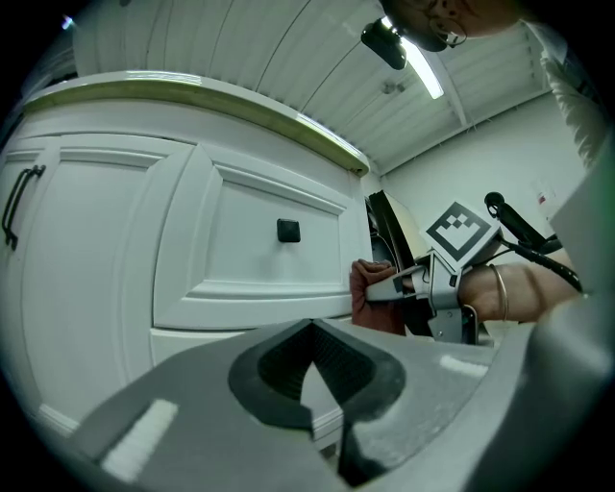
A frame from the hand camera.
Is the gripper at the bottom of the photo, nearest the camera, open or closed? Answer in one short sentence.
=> It looks partly open, with a gap between its dark ridged fingers.
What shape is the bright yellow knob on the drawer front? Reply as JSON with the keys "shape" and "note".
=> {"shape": "square", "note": "The knob is black, not bright yellow."}
For this image, determine the depth of the cloth at x=379, y=316. Use centimeters.
=> About 18.8 centimeters.
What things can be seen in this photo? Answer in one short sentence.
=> There are white cabinets with dark hardware, a gripper in front, a second gripper with a black-and-white marker, a reddish-brown cloth, part of a person and a ceiling light.
The surface at x=227, y=334 — depth in centimeters?
=> About 12.5 centimeters.
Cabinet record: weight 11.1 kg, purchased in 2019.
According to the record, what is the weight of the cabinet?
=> 11.1 kg
Find the depth of the surface at x=202, y=155. Use centimeters.
=> About 14.4 centimeters.
Could you figure out which of the surface at x=211, y=269 and the surface at x=223, y=145 is farther away?
=> The surface at x=223, y=145.
